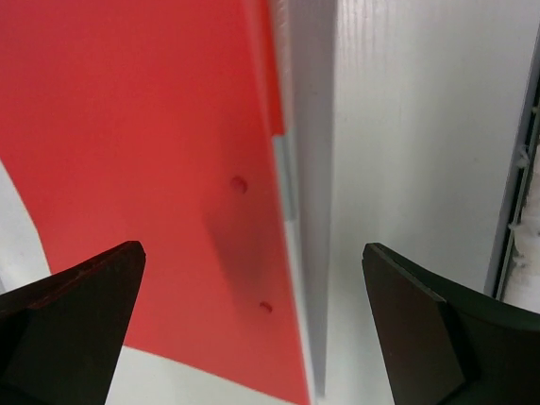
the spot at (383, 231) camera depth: 20.9 centimetres.
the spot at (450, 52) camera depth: 16.2 centimetres.
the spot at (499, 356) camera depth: 6.3 centimetres.
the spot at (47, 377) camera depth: 8.5 centimetres.
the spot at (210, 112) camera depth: 19.4 centimetres.
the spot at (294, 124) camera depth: 19.7 centimetres.
